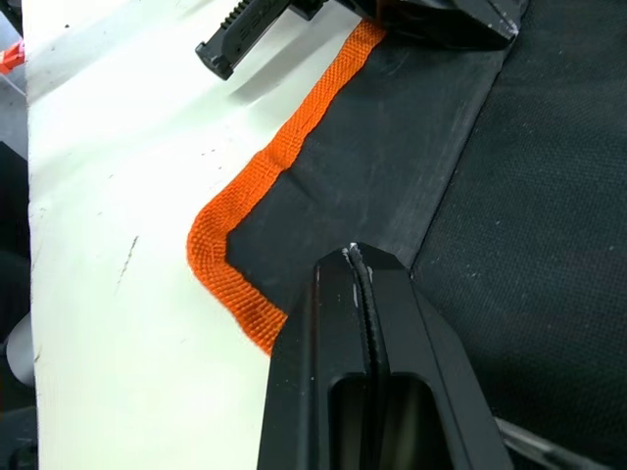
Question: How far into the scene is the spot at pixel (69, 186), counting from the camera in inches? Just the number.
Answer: 5.9

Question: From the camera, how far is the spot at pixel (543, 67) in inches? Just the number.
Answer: 4.5

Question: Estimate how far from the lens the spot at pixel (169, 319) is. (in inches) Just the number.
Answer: 4.1

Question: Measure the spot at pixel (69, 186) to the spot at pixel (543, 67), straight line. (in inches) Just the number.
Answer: 6.9

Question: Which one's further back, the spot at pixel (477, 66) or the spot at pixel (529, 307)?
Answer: spot at pixel (477, 66)

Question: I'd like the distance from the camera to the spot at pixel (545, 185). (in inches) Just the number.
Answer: 3.7

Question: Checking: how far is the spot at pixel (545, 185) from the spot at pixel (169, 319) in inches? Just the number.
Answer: 4.1

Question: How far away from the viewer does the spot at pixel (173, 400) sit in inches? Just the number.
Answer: 3.7

